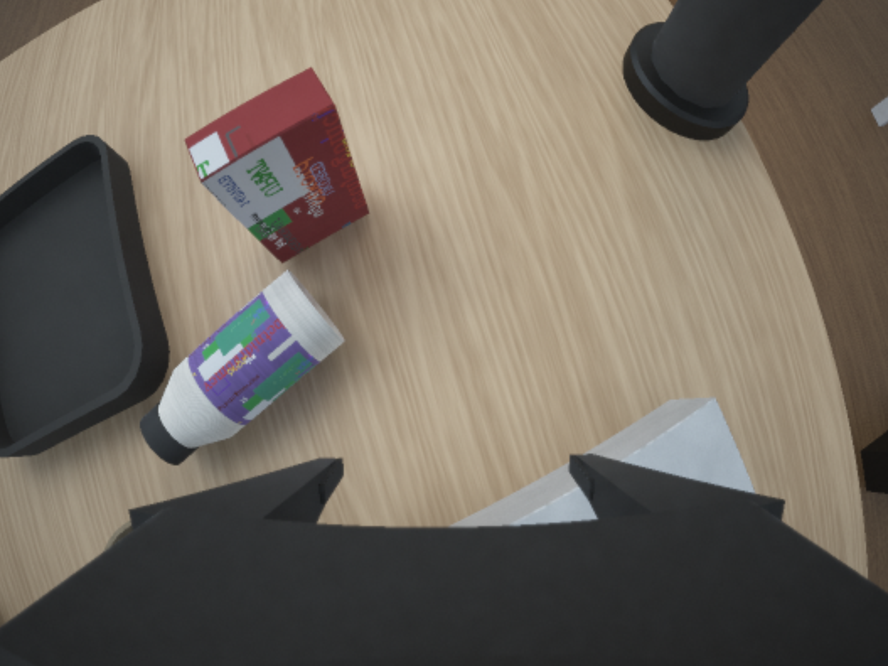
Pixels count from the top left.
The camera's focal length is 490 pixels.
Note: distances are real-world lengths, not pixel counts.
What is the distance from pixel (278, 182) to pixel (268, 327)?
2.4 in

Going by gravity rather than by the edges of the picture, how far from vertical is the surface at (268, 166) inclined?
0 degrees

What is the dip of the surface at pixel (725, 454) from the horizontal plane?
0 degrees

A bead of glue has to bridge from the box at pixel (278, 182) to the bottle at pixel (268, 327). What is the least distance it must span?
0.6 in

